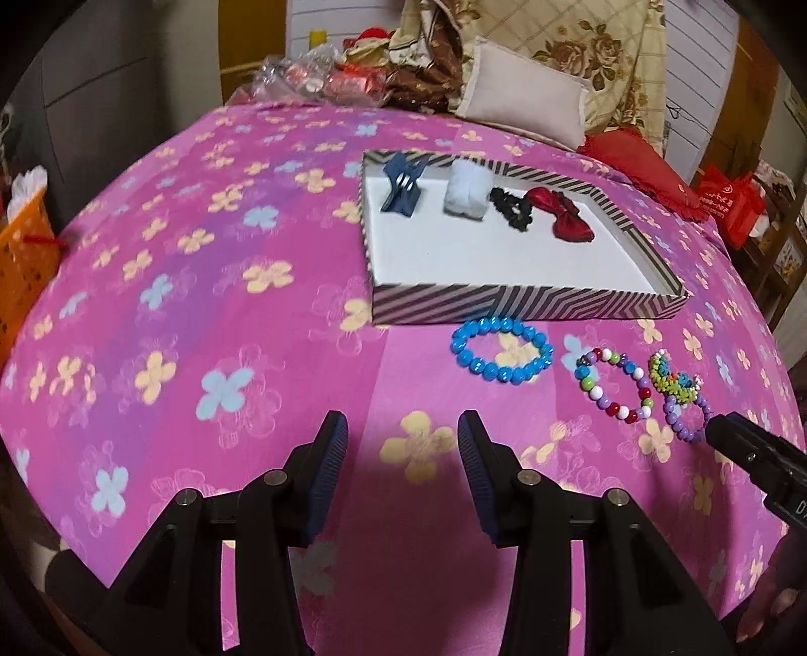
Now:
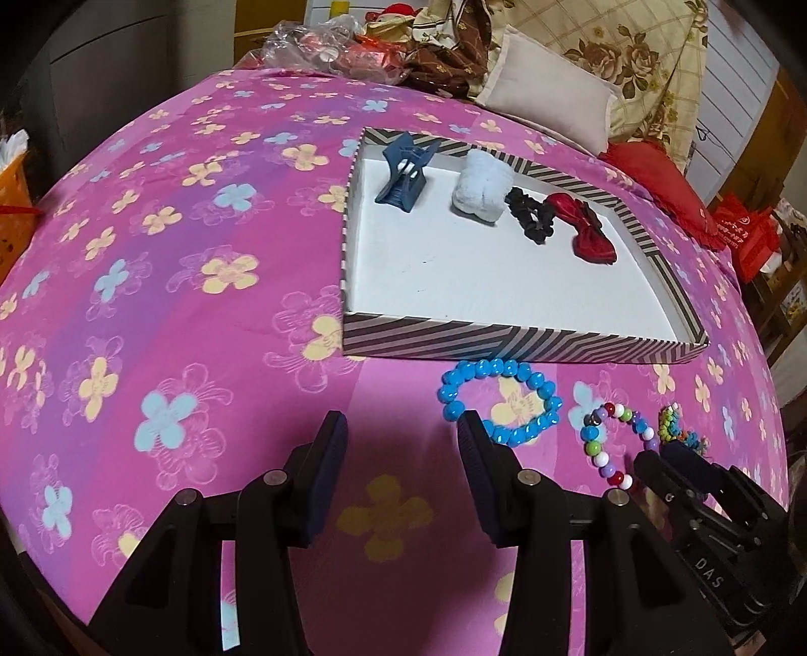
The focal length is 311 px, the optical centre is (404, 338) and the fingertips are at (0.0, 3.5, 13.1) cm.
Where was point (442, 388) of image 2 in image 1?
[453, 343]
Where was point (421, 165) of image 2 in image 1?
[415, 178]
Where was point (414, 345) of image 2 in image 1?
[427, 309]
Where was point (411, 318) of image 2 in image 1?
[422, 284]
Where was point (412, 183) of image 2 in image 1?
[410, 194]
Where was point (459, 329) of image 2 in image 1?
[459, 291]
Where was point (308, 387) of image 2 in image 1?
[347, 351]
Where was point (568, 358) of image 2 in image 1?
[554, 314]
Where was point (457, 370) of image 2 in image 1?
[463, 328]
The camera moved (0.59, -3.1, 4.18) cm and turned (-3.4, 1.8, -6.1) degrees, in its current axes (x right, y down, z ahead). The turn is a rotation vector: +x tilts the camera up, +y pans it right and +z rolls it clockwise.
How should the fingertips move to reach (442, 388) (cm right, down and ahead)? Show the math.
Same point in image 1: (453, 343)
Lens distortion: small
Corrected for the turn = (453, 343) rotated by (3.4, -1.8, 6.1) degrees = (443, 329)
Parallax in y = 329 - 388 = -59 px
Pixels from centre = 329 - 338 = -9 px
Depth = (focal length * move down - pixels from centre * move ahead) / parallax = (311 * (-3.1) - (-9) * 4.18) / (-59) = (-964.1 - (-37.62)) / (-59) = -926.48 / (-59) = 15.7 cm
Right of the camera = (x - centre x) * depth / focal length = (442 - 404) * 15.7 / 311 = 1.9 cm
Down from the camera = (y - centre y) * depth / focal length = (388 - 338) * 15.7 / 311 = 2.5 cm
From the fingertips = (right, down, depth) - fingertips = (1.9, 2.5, 15.7) - (0.0, 3.5, 13.1) = (1.9, -1.0, 2.6) cm
If I closed now, would that point be between the fingertips? no
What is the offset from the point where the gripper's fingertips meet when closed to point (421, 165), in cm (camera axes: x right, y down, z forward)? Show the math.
Same point in image 1: (415, 178)
Lens distortion: too large to triangulate
Depth ~ 20.9 cm
Right of the camera ~ 1.3 cm
Down from the camera ~ -13.1 cm
From the fingertips = (right, down, depth) - fingertips = (1.3, -13.1, 20.9) - (0.0, 3.5, 13.1) = (1.3, -16.6, 7.8) cm
If I closed now, would that point be between the fingertips? no
